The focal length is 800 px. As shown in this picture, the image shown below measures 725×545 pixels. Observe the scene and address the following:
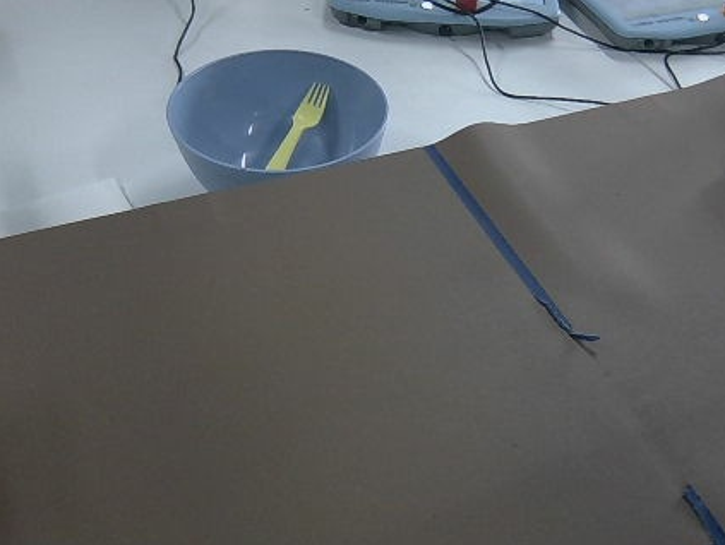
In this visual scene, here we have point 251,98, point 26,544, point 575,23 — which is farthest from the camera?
point 575,23

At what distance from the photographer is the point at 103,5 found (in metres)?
1.063

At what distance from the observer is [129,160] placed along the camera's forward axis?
83.5cm

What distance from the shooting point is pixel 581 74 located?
3.185 feet

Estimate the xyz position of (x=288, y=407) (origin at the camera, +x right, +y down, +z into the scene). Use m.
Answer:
(-0.045, 0.083, 0.493)

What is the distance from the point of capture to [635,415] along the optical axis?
1.601 feet

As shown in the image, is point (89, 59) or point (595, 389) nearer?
point (595, 389)

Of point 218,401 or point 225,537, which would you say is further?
point 218,401

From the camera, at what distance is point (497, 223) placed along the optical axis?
0.616 meters

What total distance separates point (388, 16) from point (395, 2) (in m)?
0.024

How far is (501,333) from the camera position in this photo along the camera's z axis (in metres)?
0.537

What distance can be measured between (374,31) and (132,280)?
0.585m

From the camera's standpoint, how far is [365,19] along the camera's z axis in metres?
1.030

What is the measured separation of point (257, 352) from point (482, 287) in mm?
164

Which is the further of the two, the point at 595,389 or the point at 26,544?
the point at 595,389

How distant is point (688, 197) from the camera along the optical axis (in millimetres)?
643

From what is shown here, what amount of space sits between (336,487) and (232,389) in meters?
0.096

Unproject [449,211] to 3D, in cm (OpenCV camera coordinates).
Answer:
(6.9, -4.8, 62.6)

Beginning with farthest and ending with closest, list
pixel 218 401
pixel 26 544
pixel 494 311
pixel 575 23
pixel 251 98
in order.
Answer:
1. pixel 575 23
2. pixel 251 98
3. pixel 494 311
4. pixel 218 401
5. pixel 26 544

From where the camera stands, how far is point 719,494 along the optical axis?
0.448m

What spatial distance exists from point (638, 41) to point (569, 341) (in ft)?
2.004

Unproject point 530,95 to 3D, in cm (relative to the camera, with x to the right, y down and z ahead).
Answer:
(19.9, -21.1, 93.7)

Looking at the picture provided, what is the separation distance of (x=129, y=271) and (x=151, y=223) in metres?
0.051
